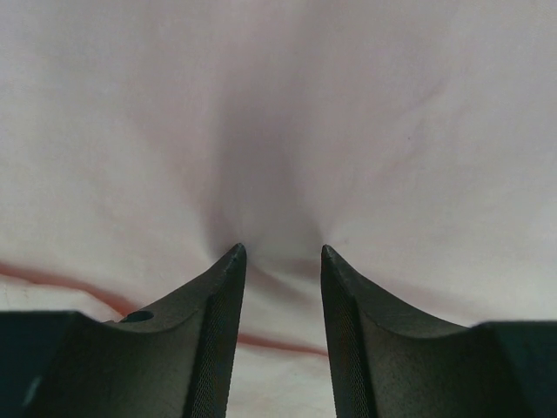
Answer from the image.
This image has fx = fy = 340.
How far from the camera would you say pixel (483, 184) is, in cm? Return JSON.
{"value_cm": 15.1}
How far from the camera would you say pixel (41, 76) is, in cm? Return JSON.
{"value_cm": 12.5}
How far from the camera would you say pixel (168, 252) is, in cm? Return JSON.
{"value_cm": 15.0}
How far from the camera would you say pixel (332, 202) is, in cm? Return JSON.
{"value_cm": 14.9}
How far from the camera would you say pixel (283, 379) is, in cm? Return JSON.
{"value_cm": 17.7}
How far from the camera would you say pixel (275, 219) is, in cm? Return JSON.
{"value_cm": 14.9}
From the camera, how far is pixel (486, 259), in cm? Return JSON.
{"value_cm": 16.3}
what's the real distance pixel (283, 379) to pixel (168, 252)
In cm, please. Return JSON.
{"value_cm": 9.0}
